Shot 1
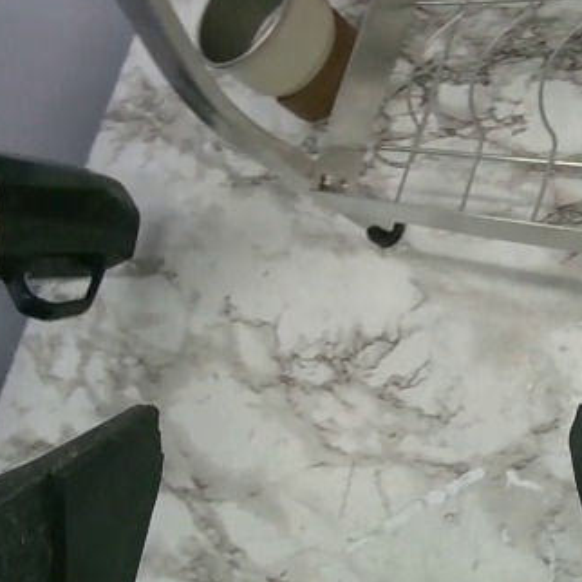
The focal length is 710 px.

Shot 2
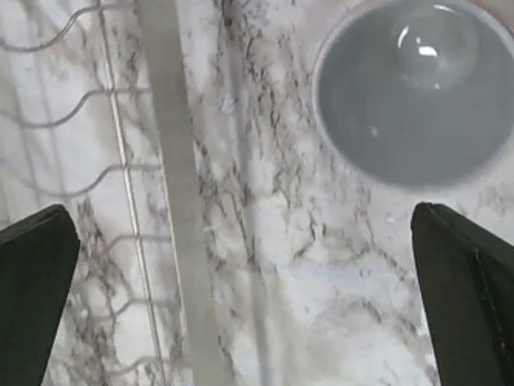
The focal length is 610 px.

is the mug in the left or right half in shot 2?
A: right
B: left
A: right
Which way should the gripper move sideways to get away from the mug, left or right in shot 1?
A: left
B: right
B: right
